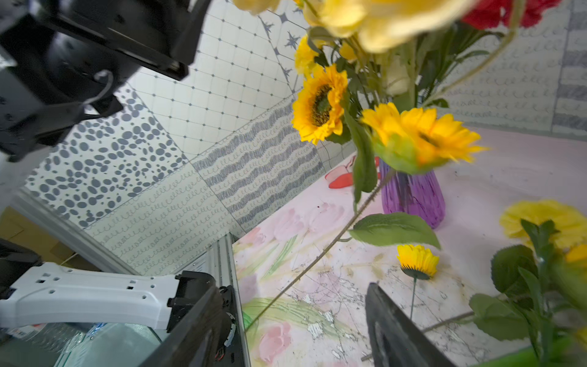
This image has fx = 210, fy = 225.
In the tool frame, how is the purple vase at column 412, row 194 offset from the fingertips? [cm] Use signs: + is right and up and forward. (20.5, -8.9, 24.0)
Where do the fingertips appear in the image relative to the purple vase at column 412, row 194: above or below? Below
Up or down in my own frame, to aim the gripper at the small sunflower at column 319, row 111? up
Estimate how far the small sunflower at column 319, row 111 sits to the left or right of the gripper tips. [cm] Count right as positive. 3.2
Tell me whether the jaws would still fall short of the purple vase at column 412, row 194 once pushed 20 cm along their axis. Yes
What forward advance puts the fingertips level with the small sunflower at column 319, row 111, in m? 0.196
